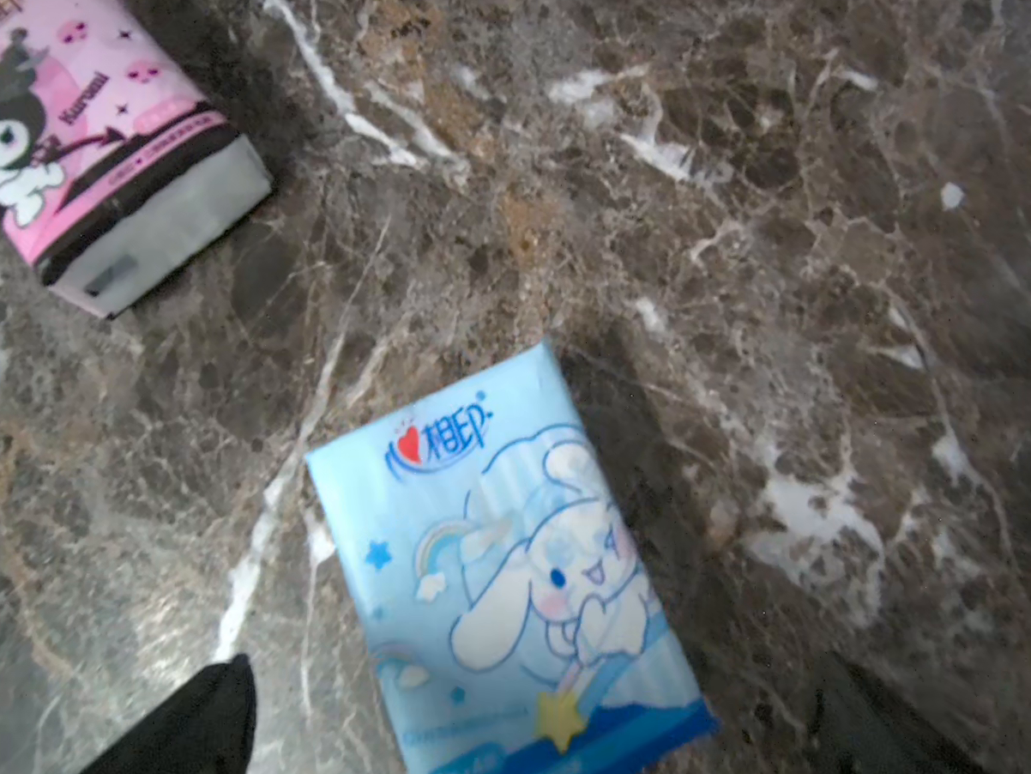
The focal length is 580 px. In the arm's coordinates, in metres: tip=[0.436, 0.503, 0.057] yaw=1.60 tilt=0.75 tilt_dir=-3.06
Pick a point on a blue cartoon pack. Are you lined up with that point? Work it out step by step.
Blue cartoon pack: at (512, 594)
Where the gripper would land if lowered straight down: (529, 677)
Offset right in the image ~ -0.003 m
Offset up in the image ~ 0.012 m
Image right, in the arm's axes = (cos(yaw), sin(yaw)) = (cos(1.60), sin(1.60)) = (-0.029, 1.000)
Image up, in the arm's axes = (-sin(yaw), cos(yaw)) = (-1.000, -0.029)
Move = offset right * image right + offset up * image up = -0.003 * (-0.029, 1.000) + 0.012 * (-1.000, -0.029) = (-0.012, -0.003) m
Target = tip + move = (0.436, 0.503) + (-0.012, -0.003) = (0.424, 0.500) m
Length of the move = sqrt((-0.012)**2 + (-0.003)**2) = 0.012 m
Lined up (within 0.02 m)? 0.012 < 0.02, so yes
